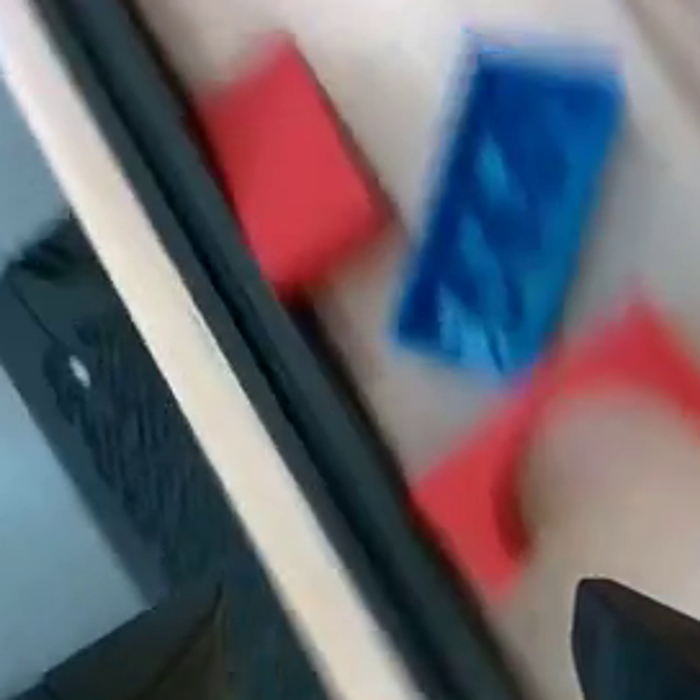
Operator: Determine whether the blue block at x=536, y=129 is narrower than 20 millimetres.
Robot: no
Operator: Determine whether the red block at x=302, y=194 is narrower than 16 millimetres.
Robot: no
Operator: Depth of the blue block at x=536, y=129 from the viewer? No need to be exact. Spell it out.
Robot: one hundred sixty-seven millimetres
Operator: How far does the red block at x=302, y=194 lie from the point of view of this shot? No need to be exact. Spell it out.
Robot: one hundred eighty-seven millimetres
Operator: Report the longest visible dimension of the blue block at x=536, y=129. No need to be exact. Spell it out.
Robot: sixty-four millimetres
